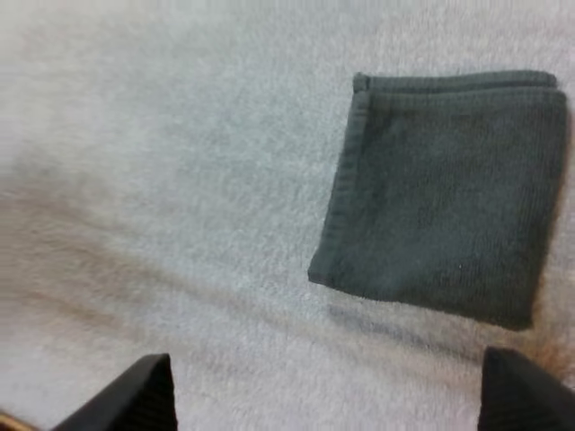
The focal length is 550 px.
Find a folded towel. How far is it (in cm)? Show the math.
Position in the image: (449, 198)
Edge pixels: (417, 305), (468, 75)
Span in pixels = √((468 − 417)² + (305 − 75)²) = 236 px
Real span ≈ 16.4 cm
Distance from the camera = focal length × real span ÷ span in pixels = 550 × 16.4 ÷ 236 = 38.2 cm
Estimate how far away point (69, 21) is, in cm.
57.2
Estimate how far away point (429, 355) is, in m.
0.365
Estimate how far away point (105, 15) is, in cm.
55.0
